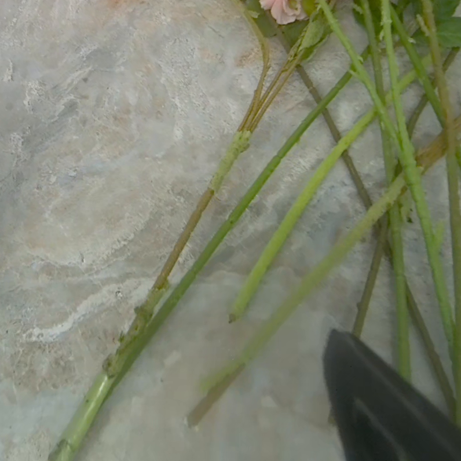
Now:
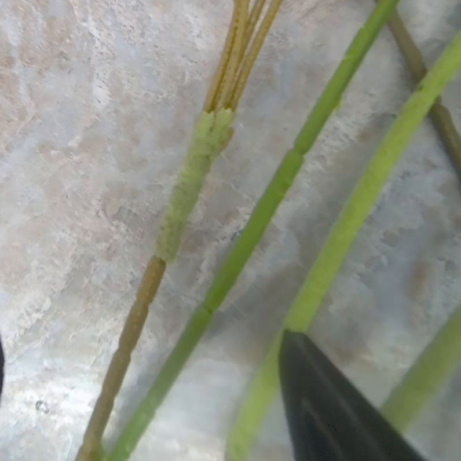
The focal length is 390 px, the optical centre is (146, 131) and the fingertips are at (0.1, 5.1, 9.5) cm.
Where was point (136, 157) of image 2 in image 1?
[194, 165]
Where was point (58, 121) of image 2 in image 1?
[151, 143]
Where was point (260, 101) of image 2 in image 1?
[262, 146]
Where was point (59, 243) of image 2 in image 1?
[144, 205]
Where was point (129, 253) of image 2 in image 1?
[184, 213]
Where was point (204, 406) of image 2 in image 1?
[218, 296]
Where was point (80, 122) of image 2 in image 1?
[164, 145]
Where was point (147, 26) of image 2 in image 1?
[207, 105]
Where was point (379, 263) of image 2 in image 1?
[317, 227]
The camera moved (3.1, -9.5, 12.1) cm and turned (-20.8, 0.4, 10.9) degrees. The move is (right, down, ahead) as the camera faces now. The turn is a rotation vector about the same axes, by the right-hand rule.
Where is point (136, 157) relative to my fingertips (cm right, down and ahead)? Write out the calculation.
In image 1: (194, 165)
Lens distortion: small
Without the rotation = (194, 165) rotated by (20.8, -0.4, -10.9) degrees = (185, 11)
Shift in y = 11 - 157 = -146 px
Pixels from centre = 11 - 131 = -120 px
Depth = (focal length · move down - pixels from centre · move ahead) / shift = (390 · (-9.5) - (-120) · 12.1) / (-146) = (-3705 - (-1452)) / (-146) = -2253 / (-146) = 15.4 cm
Right of the camera = (x - centre x) · depth / focal length = (136 - 146) · 15.4 / 390 = -0.4 cm
Down from the camera = (y - centre y) · depth / focal length = (157 - 131) · 15.4 / 390 = 1.0 cm
From the fingertips = (right, down, depth) - fingertips = (-0.4, 1.0, 15.4) - (0.1, 5.1, 9.5) = (-0.5, -4.1, 5.9) cm
Would closing now pinch that exact spot? no
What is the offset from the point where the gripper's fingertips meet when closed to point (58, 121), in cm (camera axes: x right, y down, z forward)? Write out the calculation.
In image 1: (151, 143)
Lens distortion: small
Without the rotation = (151, 143) rotated by (20.8, -0.4, -10.9) degrees = (137, -4)
Shift in y = -4 - 121 = -125 px
Pixels from centre = -4 - 131 = -135 px
Depth = (focal length · move down - pixels from centre · move ahead) / shift = (390 · (-9.5) - (-135) · 12.1) / (-125) = (-3705 - (-1633.5)) / (-125) = -2071.5 / (-125) = 16.6 cm
Right of the camera = (x - centre x) · depth / focal length = (58 - 146) · 16.6 / 390 = -3.7 cm
Down from the camera = (y - centre y) · depth / focal length = (121 - 131) · 16.6 / 390 = -0.4 cm
From the fingertips = (right, down, depth) - fingertips = (-3.7, -0.4, 16.6) - (0.1, 5.1, 9.5) = (-3.8, -5.5, 7.1) cm
Would closing now pinch that exact spot? no
